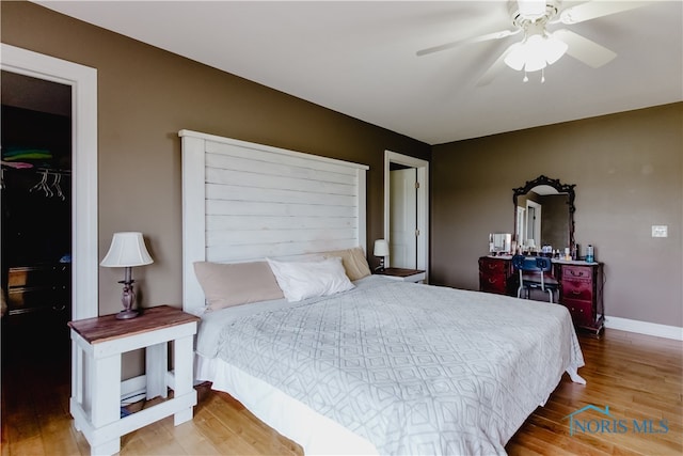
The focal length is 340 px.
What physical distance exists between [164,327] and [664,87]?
4537 mm

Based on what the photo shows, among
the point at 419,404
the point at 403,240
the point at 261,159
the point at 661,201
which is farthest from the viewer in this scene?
the point at 403,240

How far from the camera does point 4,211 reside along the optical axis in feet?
12.4

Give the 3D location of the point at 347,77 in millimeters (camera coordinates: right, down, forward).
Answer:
(51, -1297, 2957)

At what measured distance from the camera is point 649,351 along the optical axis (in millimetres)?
3197

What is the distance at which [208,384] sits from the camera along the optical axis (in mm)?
2533

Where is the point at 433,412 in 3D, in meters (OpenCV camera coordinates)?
(0.32, 0.64, 1.19)

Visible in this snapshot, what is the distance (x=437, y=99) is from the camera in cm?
346

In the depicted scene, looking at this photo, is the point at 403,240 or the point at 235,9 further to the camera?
the point at 403,240

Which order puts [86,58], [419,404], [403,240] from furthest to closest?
[403,240] → [86,58] → [419,404]

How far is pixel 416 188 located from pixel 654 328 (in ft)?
10.6

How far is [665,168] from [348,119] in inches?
135

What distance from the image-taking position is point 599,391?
244 cm

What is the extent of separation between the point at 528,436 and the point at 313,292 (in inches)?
65.1

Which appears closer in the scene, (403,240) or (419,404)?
(419,404)

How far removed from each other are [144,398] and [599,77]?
4343 millimetres

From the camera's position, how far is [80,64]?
2.15 metres

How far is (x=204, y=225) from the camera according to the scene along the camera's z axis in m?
2.62

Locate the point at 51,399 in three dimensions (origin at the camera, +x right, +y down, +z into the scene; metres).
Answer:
(-1.93, 1.15, 2.29)

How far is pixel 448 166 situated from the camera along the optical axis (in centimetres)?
530

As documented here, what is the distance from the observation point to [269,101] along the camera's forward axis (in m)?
3.20

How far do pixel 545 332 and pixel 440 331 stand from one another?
67 cm

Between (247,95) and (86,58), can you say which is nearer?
(86,58)
